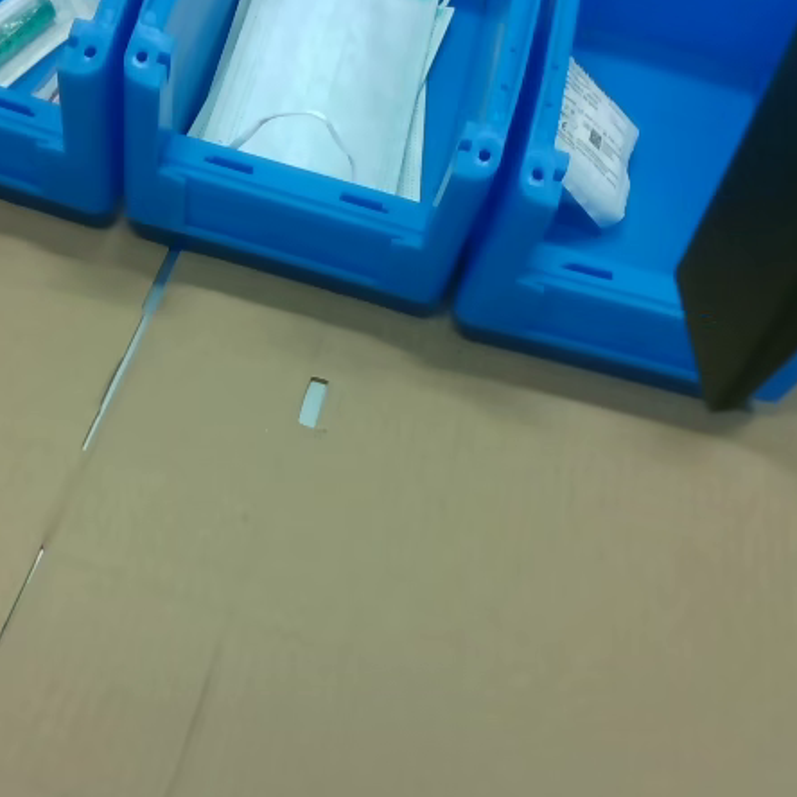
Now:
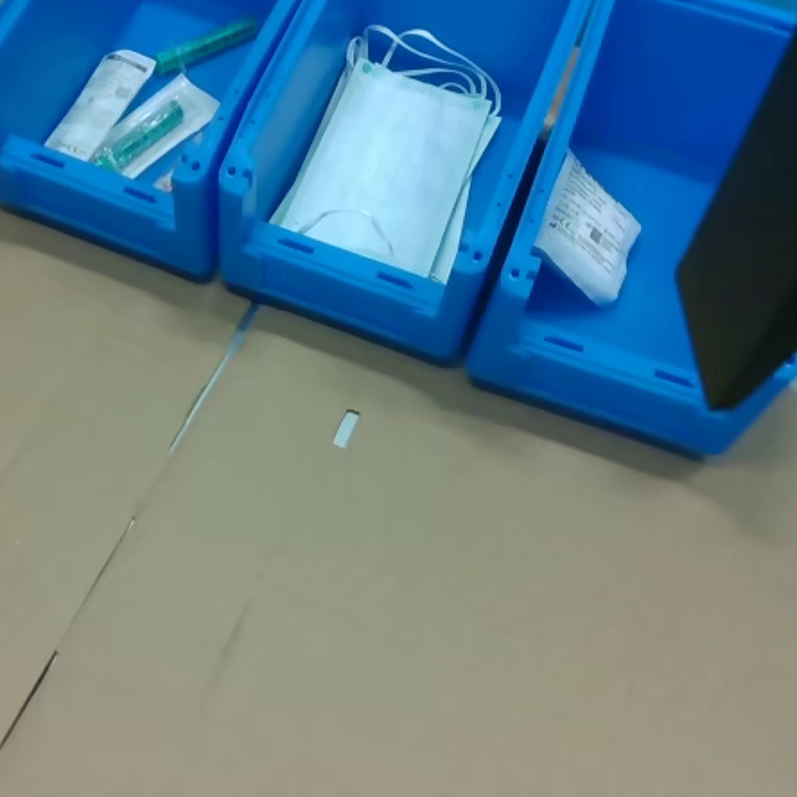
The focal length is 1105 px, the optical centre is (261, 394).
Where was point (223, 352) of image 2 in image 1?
[139, 314]
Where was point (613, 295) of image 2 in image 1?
[618, 213]
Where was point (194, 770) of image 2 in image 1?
out of view
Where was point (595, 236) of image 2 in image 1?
[594, 139]
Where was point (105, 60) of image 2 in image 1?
out of view
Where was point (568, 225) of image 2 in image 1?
[564, 125]
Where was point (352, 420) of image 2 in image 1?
[319, 391]
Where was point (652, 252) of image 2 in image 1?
[651, 161]
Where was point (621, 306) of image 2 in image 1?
[626, 228]
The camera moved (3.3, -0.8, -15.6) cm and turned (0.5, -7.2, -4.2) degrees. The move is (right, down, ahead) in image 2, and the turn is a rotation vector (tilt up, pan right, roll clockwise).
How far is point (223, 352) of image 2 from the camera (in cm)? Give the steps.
Same point in image 1: (139, 314)
Lens distortion: small
With the camera's turn undone = (139, 314) rotated by (-0.5, 7.2, 4.2) degrees = (284, 321)
Parallax in x = 284 - 223 = 61 px
Pixels from centre = 284 - 261 = 23 px
Depth = (focal length * move right - pixels from centre * move ahead) / parallax = (1105 * 3.3 - 23 * (-15.6)) / 61 = (3646.5 - (-358.8)) / 61 = 4005.3 / 61 = 65.7 cm
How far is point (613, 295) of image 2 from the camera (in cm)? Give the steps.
Same point in image 1: (618, 213)
Lens distortion: small
With the camera's turn undone = (618, 213) rotated by (-0.5, 7.2, 4.2) degrees = (791, 247)
Parallax in x = 791 - 613 = 178 px
Pixels from centre = 791 - 261 = 530 px
Depth = (focal length * move right - pixels from centre * move ahead) / parallax = (1105 * 3.3 - 530 * (-15.6)) / 178 = (3646.5 - (-8268)) / 178 = 11914.5 / 178 = 66.9 cm
